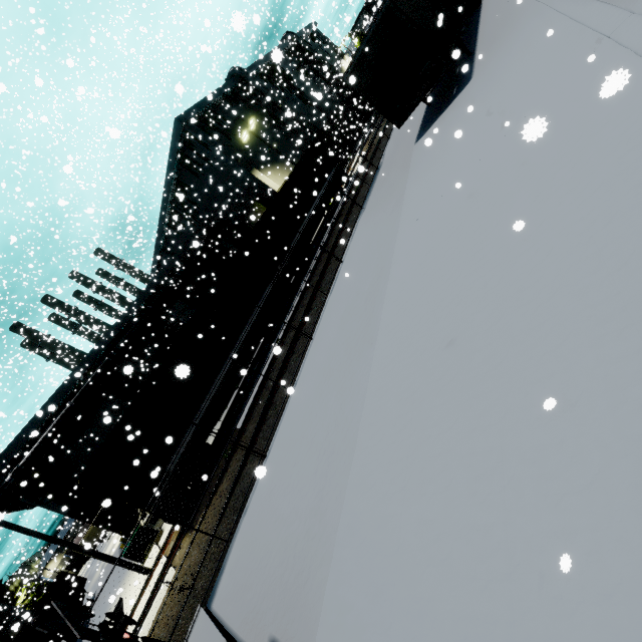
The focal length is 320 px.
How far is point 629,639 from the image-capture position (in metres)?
1.79

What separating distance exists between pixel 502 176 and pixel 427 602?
625cm

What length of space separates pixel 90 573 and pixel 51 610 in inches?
1505

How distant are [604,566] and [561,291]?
241cm

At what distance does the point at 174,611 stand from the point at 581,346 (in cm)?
1071

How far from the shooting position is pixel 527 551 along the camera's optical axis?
241cm

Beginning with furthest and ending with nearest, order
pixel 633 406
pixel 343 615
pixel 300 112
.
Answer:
pixel 300 112, pixel 343 615, pixel 633 406

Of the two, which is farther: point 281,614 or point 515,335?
point 281,614

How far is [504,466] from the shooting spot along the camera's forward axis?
291cm

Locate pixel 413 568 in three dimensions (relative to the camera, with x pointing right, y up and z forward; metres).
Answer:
(0.91, -2.42, 3.14)

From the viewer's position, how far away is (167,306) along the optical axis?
3250 centimetres

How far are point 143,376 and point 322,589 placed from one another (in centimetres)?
2867

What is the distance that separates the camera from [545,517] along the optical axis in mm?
2439

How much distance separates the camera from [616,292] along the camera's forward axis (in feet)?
9.45

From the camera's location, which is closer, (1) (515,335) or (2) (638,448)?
(2) (638,448)

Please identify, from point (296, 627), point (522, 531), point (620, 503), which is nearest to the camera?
point (620, 503)

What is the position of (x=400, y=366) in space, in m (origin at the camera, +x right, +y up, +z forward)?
(1.30, -0.74, 5.23)

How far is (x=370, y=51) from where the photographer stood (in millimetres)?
11148

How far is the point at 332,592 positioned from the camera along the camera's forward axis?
390 centimetres

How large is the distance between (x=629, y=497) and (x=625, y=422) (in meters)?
0.50

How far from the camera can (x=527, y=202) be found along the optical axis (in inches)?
184

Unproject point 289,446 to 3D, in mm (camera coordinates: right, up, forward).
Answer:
(-784, -3125, 7969)

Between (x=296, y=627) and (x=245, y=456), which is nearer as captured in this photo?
(x=296, y=627)
